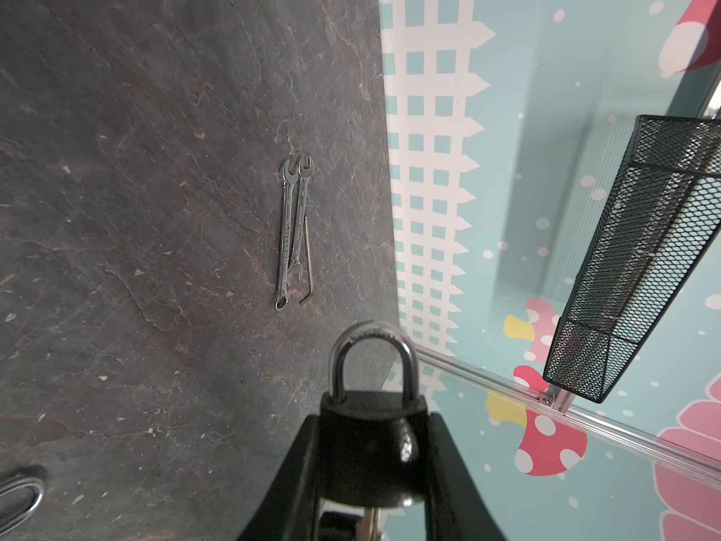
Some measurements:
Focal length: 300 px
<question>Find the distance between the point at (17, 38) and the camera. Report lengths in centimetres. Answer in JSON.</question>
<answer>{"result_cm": 15.8}</answer>
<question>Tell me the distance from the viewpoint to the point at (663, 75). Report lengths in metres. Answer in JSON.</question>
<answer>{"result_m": 0.354}</answer>
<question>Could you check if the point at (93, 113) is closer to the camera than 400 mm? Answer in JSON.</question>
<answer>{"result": true}</answer>
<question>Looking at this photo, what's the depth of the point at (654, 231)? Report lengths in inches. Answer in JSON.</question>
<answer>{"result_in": 16.4}</answer>
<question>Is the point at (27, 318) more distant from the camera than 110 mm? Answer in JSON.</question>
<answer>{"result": true}</answer>
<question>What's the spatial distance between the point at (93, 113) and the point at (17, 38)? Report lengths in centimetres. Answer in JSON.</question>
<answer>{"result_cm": 4.0}</answer>
